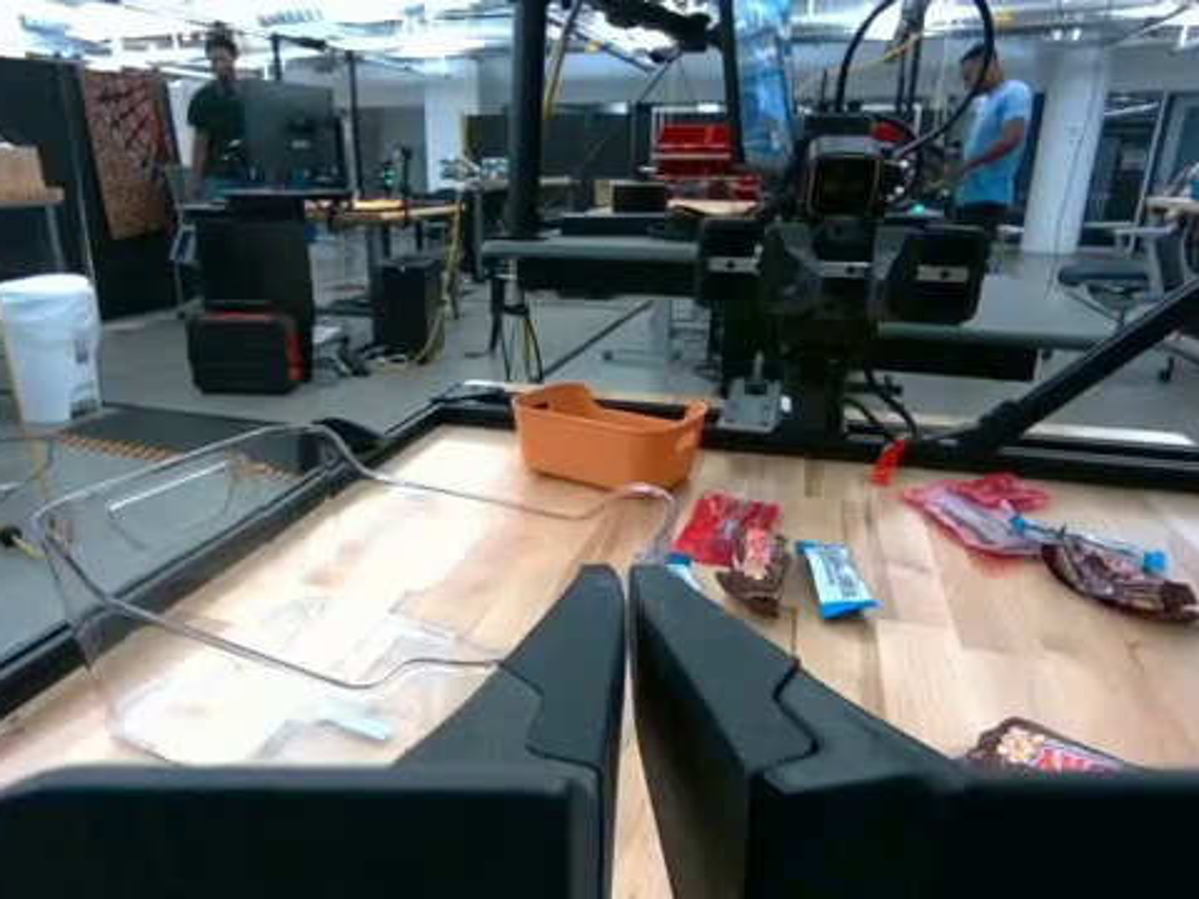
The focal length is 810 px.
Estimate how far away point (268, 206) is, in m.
4.20
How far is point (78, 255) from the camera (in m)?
4.61
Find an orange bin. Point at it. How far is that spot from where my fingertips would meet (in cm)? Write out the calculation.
Where the fingertips would meet: at (626, 598), depth ≈ 11.0 cm
Orange bin: at (590, 445), depth ≈ 65.1 cm
Ahead = object depth - fingertip depth = 65.1 - 11.0 = 54.1 cm
Right of the fingertips ≈ 2.1 cm
Down from the fingertips ≈ -2.8 cm
Straight-line distance = sqrt(ahead^2 + right^2 + down^2) = sqrt(54.1^2 + 2.1^2 + (-2.8)^2) = 54.2 cm
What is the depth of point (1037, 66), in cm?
403.1
